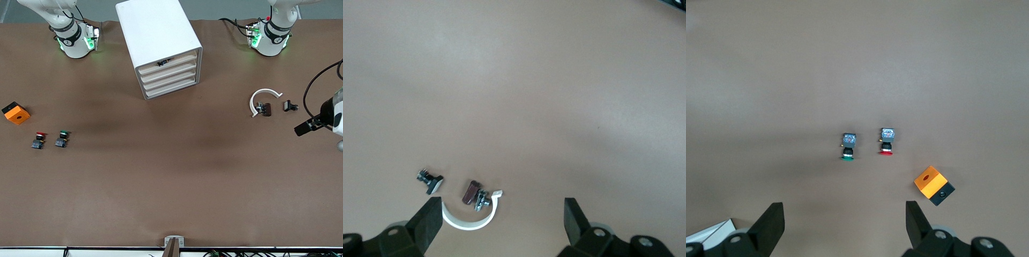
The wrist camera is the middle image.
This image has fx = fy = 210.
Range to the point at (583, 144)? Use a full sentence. Relative to the camera, the point at (583, 144) sits at a depth of 0.537 metres.
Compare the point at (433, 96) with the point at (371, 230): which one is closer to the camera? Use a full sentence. Of the point at (371, 230) and the point at (433, 96), the one nearer the lens is the point at (433, 96).
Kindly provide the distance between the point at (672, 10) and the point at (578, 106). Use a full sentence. The distance separating the point at (672, 10) and the point at (578, 106) is roughly 0.288 metres.
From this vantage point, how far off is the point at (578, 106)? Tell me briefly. The camera depth at the point at (578, 106) is 0.518 metres.
